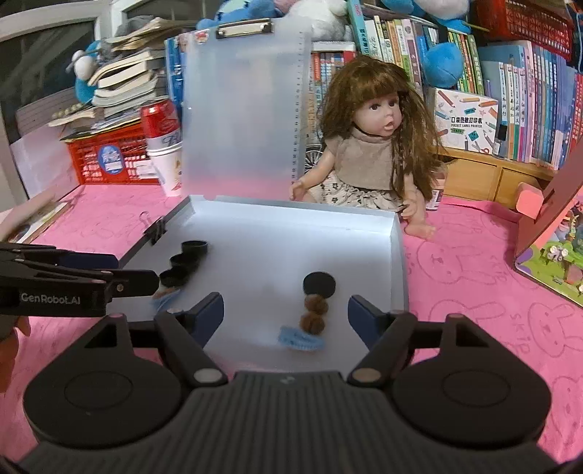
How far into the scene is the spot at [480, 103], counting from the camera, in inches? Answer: 12.4in
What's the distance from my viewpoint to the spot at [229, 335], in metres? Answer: 0.228m
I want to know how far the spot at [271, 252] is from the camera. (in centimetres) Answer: 31.5cm
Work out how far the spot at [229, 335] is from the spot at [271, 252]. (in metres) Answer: 0.116m
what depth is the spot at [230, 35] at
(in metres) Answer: 0.349m
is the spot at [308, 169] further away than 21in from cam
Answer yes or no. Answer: No
